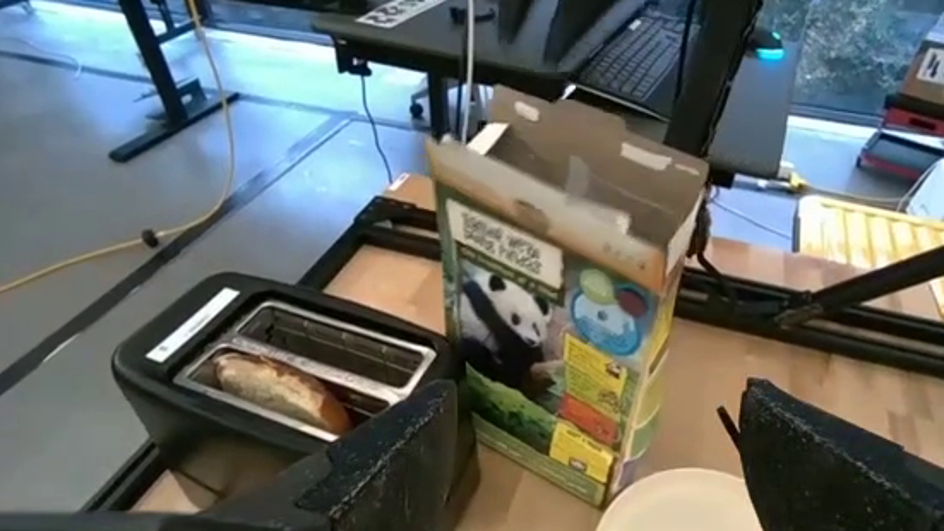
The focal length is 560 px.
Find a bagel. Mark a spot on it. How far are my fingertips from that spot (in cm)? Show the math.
Where the fingertips would meet: pixel (591, 401), depth ~ 11.0 cm
Bagel: pixel (278, 389), depth ~ 33.5 cm
Forward = object depth - fingertip depth = 33.5 - 11.0 = 22.5 cm
Right of the fingertips ~ -16.9 cm
Down from the fingertips ~ 3.3 cm
Distance = sqrt(forward**2 + right**2 + down**2) = sqrt(22.5**2 + (-16.9)**2 + 3.3**2) = 28.3 cm
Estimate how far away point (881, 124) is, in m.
2.530
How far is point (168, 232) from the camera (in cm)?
203.3
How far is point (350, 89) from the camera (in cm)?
304.9
